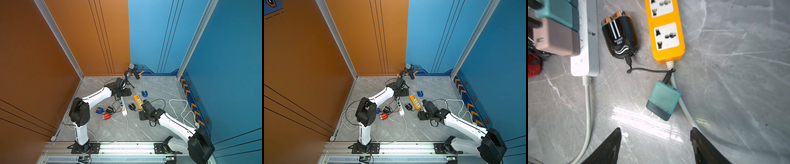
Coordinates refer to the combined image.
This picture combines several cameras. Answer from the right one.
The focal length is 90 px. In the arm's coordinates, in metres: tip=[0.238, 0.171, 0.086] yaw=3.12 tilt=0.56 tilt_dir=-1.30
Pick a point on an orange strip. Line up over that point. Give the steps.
Orange strip: at (666, 32)
Spot straight below the gripper: (661, 119)
Gap right in the picture ≈ 0.007 m
Gap up in the picture ≈ 0.120 m
Picture right, in the arm's axes = (cos(yaw), sin(yaw)) = (cos(3.12), sin(3.12)) = (-1.000, 0.022)
Picture up, in the arm's axes = (-sin(yaw), cos(yaw)) = (-0.022, -1.000)
Move = gap right · picture right + gap up · picture up = 0.007 · (-1.000, 0.022) + 0.120 · (-0.022, -1.000) = (-0.010, -0.120) m
New position = tip + move = (0.238, 0.171) + (-0.010, -0.120) = (0.228, 0.051) m
Distance to move = √((-0.010)² + (-0.120)²) = 0.120 m
Already lined up (within 0.02 m)? 0.120 ≥ 0.02, so no
